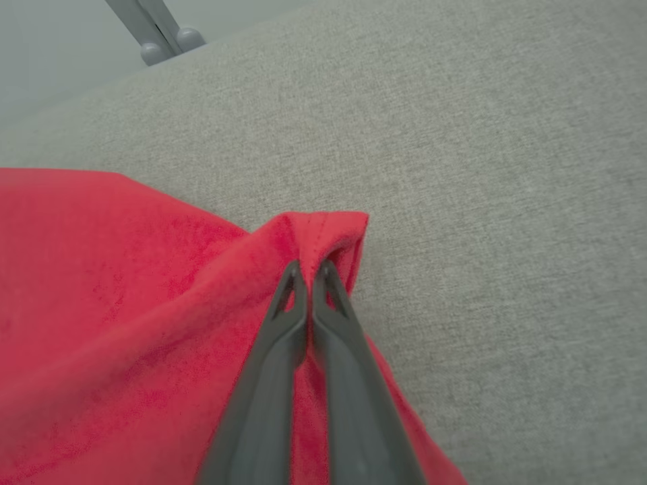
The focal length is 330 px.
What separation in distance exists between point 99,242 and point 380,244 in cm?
13.4

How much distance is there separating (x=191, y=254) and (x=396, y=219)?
97mm

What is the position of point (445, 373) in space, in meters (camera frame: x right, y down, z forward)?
(0.045, 0.049, 0.127)

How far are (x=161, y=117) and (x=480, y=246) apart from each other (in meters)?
0.22

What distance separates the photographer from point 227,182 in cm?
18.3

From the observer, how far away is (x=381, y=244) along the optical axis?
152 mm

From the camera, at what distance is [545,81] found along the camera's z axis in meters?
0.17

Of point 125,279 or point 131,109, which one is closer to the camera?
point 125,279

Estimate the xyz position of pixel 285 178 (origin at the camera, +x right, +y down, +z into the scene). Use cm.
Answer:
(-2.0, -3.4, 17.6)

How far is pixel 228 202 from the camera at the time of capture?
17.7 centimetres

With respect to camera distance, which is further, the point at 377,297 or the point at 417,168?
the point at 417,168

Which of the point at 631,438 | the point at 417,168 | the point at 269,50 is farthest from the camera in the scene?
the point at 269,50

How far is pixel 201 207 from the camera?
178 millimetres

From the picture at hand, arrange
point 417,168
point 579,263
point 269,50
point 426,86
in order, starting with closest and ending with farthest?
point 579,263
point 417,168
point 426,86
point 269,50

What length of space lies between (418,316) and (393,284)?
1.6cm

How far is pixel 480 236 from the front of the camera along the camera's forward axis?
0.15 meters

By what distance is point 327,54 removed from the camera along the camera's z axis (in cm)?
21.7

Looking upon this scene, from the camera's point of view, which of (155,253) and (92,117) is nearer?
(155,253)

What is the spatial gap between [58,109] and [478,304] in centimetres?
35.5

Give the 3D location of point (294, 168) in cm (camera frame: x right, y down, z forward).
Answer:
(-1.5, -4.0, 17.8)

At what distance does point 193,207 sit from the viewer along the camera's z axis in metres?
0.16

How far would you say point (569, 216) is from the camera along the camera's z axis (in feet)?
0.47

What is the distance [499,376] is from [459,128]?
0.375 feet
